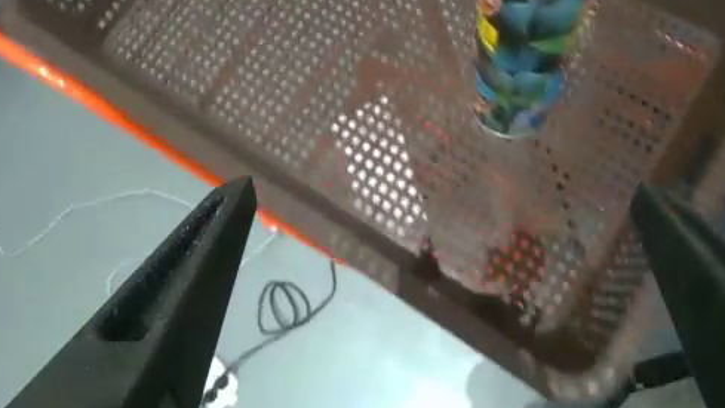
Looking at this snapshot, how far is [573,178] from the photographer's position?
391mm

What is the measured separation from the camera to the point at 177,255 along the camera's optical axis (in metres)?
0.101

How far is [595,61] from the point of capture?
0.407 m

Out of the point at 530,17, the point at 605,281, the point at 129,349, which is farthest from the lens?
the point at 605,281

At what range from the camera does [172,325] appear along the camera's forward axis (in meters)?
0.085

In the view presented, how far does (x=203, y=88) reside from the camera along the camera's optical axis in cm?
48.1

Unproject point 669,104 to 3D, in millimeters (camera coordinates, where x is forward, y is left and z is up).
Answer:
(386, -255, 83)

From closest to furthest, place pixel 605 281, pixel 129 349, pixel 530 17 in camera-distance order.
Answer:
pixel 129 349 < pixel 530 17 < pixel 605 281

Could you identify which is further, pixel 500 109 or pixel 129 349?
pixel 500 109

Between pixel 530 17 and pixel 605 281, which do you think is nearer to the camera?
pixel 530 17

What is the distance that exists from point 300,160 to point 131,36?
8.74 inches

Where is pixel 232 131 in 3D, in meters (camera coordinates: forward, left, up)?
(0.469, 0.119, 0.067)

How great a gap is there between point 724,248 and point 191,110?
46.1 cm

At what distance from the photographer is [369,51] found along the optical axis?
1.472ft

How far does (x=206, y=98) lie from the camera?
479mm

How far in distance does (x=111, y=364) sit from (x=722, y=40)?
19.06 inches

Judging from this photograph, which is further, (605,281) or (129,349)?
(605,281)

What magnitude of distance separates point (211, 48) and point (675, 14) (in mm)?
418

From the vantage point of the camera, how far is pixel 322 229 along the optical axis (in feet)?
1.112

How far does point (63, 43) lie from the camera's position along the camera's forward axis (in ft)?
1.431

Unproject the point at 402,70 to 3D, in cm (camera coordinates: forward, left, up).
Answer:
(43.9, -3.7, 11.9)

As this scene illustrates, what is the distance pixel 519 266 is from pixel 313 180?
0.193 m
